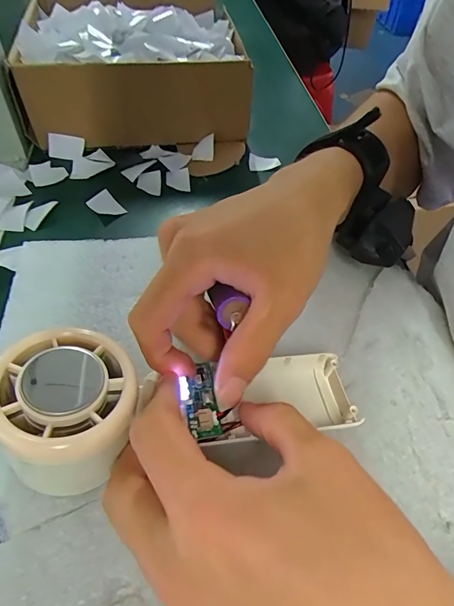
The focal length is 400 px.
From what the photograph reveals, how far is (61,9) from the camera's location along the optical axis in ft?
1.219

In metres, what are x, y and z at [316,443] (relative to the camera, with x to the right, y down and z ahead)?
(0.033, 0.052, 0.144)

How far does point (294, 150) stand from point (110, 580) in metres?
1.331

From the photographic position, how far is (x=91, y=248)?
0.278 metres

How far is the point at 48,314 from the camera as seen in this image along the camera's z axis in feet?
0.789

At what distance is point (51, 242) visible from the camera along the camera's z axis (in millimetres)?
280

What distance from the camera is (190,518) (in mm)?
113

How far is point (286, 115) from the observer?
118.6 centimetres

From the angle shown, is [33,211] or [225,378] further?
[33,211]

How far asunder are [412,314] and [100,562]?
8.30 inches

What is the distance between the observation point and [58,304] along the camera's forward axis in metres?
0.247

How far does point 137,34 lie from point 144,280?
24.6 centimetres

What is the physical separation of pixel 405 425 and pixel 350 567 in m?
0.107

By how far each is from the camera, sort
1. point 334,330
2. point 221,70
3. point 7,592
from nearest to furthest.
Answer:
point 7,592, point 334,330, point 221,70

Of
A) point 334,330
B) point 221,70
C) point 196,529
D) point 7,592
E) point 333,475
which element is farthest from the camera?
point 221,70

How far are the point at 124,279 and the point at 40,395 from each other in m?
0.106

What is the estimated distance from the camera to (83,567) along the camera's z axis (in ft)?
0.525

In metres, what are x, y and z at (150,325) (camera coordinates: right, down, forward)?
(-0.033, 0.010, 0.172)

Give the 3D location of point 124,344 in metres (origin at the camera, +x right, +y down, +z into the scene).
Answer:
(-0.060, 0.025, 0.233)

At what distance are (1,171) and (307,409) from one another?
311mm

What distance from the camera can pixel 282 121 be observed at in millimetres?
1188

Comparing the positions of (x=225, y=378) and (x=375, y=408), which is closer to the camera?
(x=225, y=378)

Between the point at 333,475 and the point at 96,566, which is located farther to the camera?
the point at 96,566
